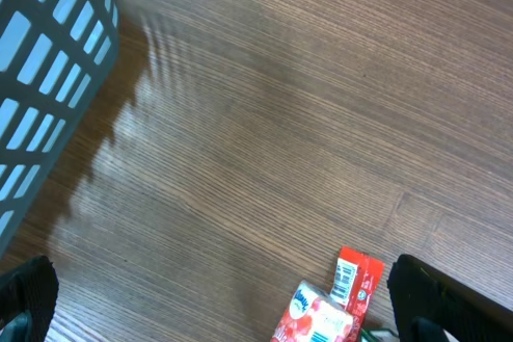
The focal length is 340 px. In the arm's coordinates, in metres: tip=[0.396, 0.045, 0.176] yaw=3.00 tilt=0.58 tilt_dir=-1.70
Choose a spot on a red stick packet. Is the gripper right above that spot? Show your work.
Red stick packet: at (359, 270)
Where the gripper would land: (224, 224)
Gap right in the image ≈ 0.110 m
Gap up in the image ≈ -0.036 m
Image right, in the arm's axes = (cos(yaw), sin(yaw)) = (cos(3.00), sin(3.00)) = (-0.990, 0.141)
Image up, in the arm's axes = (-sin(yaw), cos(yaw)) = (-0.141, -0.990)
Move = gap right · image right + gap up · image up = 0.110 · (-0.990, 0.141) + (-0.036) · (-0.141, -0.990) = (-0.104, 0.051) m
Target = tip + move = (0.396, 0.045) + (-0.104, 0.051) = (0.292, 0.096) m
Distance to move = √((-0.104)² + 0.051²) = 0.116 m
Lined up (within 0.02 m)? 0.116 ≥ 0.02, so no
